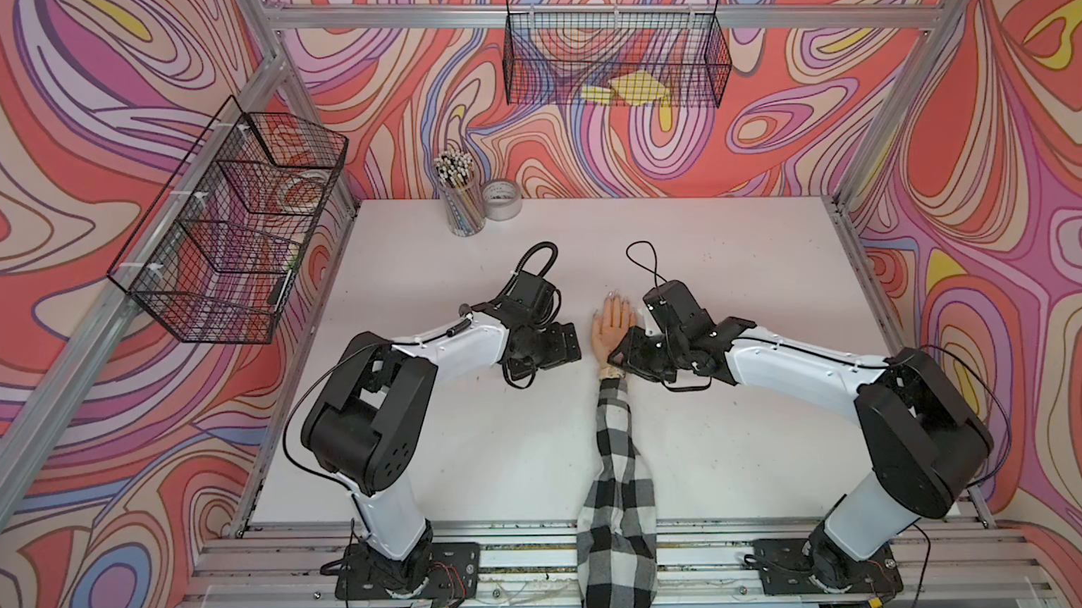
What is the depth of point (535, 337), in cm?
80.5
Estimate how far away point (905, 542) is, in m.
0.783
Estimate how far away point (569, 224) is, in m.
1.215
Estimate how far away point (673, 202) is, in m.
1.247
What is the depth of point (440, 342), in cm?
56.5
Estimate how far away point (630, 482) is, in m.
0.803
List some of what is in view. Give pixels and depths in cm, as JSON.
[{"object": "cup of pencils", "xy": [463, 199], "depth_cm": 108.5}]
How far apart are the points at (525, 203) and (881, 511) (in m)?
0.912
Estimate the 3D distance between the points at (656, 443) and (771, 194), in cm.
70.5
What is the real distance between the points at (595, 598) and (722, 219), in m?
0.811
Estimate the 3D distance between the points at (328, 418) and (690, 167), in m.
0.948
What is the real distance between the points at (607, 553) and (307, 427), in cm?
44.6
